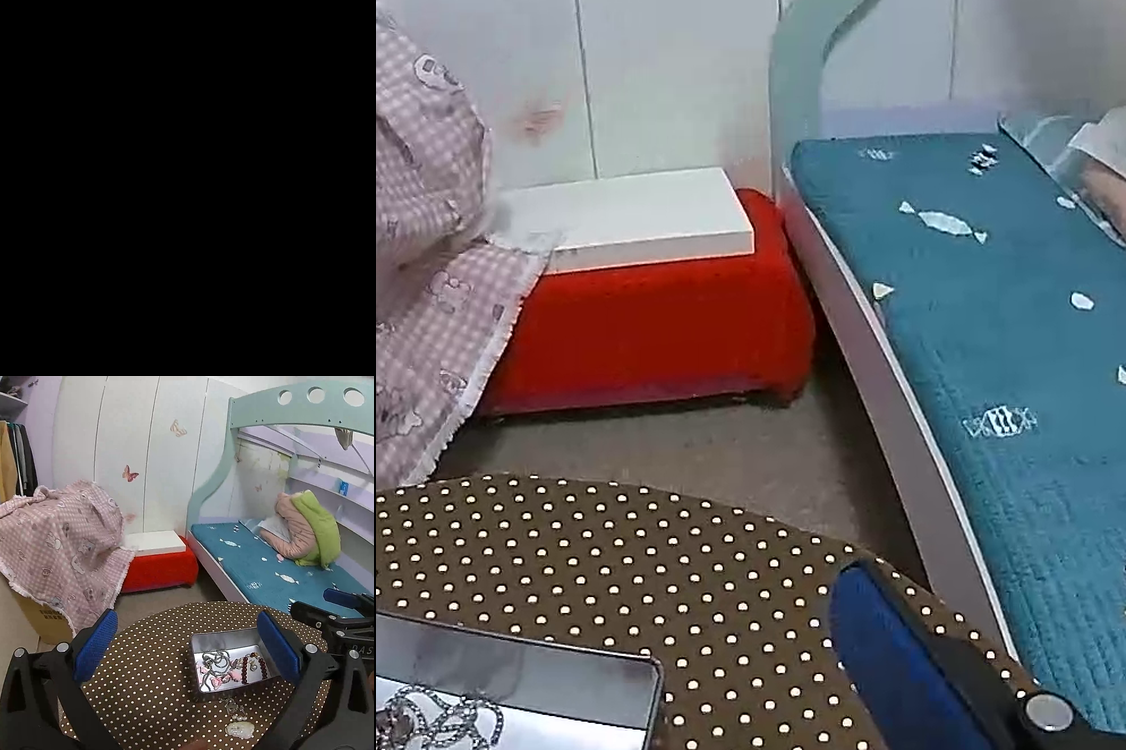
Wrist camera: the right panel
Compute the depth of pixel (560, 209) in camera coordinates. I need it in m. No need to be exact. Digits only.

1.29

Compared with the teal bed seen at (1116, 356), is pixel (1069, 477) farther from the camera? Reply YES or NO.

NO

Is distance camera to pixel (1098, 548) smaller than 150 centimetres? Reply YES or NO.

YES

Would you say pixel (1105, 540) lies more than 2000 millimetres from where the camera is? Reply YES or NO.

NO

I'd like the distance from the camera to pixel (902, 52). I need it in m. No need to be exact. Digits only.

1.35

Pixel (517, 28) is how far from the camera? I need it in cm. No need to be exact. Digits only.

117

